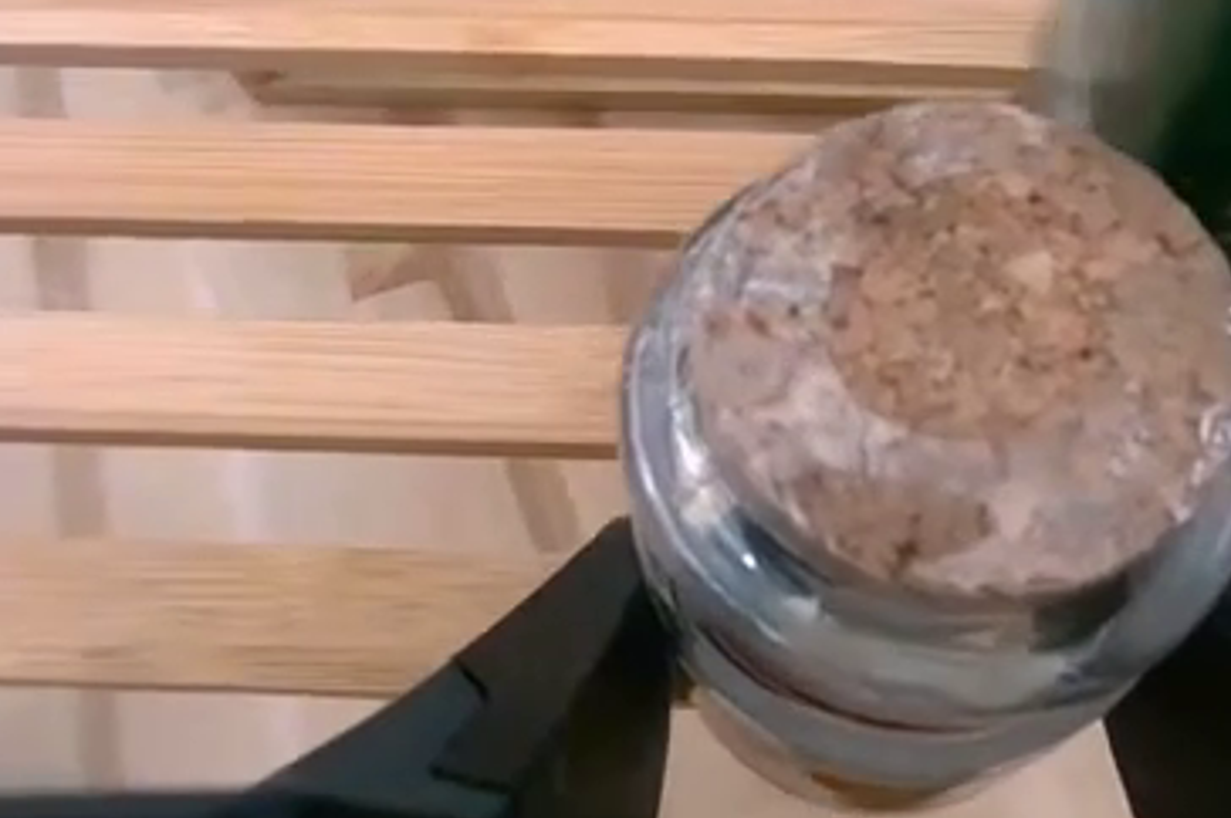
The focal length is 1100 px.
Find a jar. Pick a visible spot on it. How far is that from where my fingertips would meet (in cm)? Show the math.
Where the fingertips would meet: at (884, 589), depth ≈ 10.9 cm
Jar: at (945, 420), depth ≈ 6.8 cm
Ahead = object depth - fingertip depth = 6.8 - 10.9 = -4.1 cm
Right of the fingertips ≈ 0.0 cm
Down from the fingertips ≈ -1.7 cm
Distance = sqrt(ahead^2 + right^2 + down^2) = sqrt((-4.1)^2 + 0.0^2 + (-1.7)^2) = 4.4 cm
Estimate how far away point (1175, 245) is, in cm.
7.3
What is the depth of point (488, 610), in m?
0.107
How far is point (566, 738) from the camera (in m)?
0.068
